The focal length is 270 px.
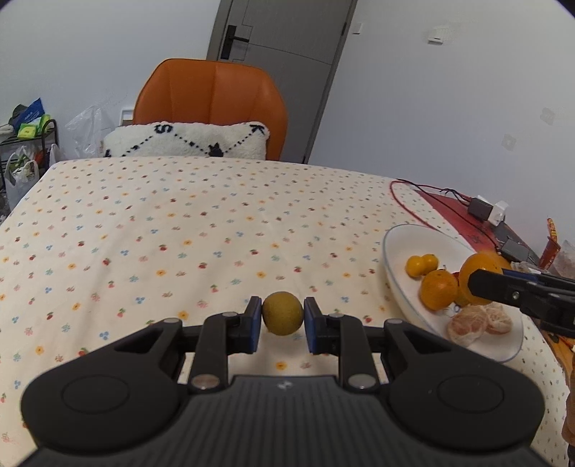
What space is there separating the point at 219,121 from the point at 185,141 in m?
0.192

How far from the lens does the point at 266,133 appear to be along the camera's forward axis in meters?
0.771

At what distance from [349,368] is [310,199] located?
1.076 ft

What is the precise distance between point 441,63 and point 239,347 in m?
1.336

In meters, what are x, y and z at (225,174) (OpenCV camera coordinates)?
(-0.087, -0.096, 0.381)

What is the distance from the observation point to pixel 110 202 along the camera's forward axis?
0.865 feet

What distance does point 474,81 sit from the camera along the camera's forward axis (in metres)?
0.722

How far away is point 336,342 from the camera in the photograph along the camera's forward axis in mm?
101

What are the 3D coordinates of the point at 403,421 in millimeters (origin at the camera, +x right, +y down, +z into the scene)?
(25, 39, 43)

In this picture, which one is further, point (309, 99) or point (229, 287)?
point (309, 99)

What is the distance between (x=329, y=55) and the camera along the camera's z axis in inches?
59.81

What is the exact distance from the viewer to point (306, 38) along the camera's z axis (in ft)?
4.600

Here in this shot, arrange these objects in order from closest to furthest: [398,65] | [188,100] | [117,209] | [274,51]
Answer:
[117,209] < [188,100] < [398,65] < [274,51]

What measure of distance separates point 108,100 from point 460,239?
186.7 centimetres

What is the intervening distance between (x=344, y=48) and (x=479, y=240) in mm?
1670

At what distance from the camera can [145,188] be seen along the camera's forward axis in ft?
0.977

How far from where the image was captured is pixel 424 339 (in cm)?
8.0

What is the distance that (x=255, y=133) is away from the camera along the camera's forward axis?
2.446ft

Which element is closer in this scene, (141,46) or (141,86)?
(141,46)

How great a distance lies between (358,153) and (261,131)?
0.888 metres

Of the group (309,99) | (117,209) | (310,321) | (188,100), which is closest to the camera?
(310,321)

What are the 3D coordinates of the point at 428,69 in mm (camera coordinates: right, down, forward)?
(672, -797, 922)

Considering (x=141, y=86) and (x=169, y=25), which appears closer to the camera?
(x=169, y=25)
